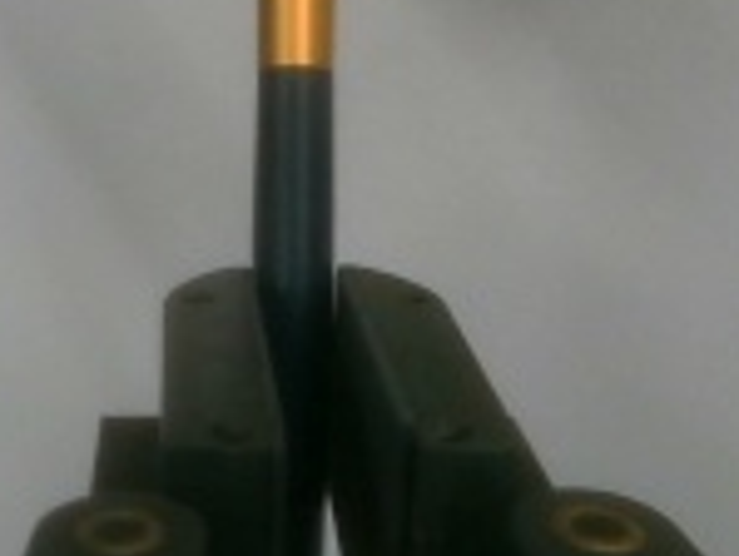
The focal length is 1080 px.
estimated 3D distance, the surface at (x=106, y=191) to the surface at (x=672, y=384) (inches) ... 3.8
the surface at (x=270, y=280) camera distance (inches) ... 3.6
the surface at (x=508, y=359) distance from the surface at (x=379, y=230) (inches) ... 1.2
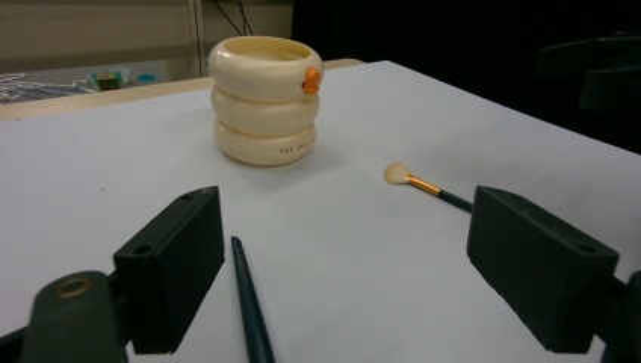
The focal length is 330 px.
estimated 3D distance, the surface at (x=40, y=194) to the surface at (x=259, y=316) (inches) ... 8.0
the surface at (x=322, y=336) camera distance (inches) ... 7.3
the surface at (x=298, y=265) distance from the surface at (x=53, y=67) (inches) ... 63.5
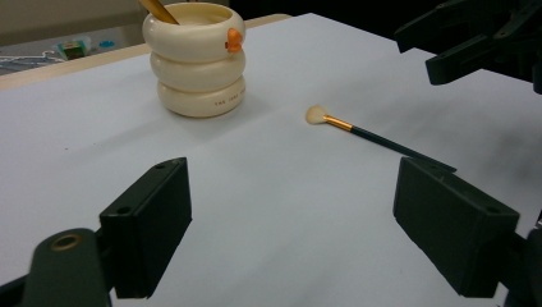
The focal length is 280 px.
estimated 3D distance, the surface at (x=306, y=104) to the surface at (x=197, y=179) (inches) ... 6.9
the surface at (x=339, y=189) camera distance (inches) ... 9.7
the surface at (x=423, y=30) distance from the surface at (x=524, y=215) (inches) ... 7.5
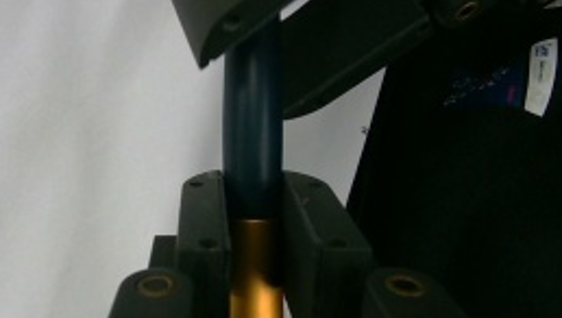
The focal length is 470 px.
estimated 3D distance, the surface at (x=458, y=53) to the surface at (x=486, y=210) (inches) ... 3.0
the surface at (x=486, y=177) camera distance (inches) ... 9.2
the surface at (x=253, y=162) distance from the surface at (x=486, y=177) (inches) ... 7.0
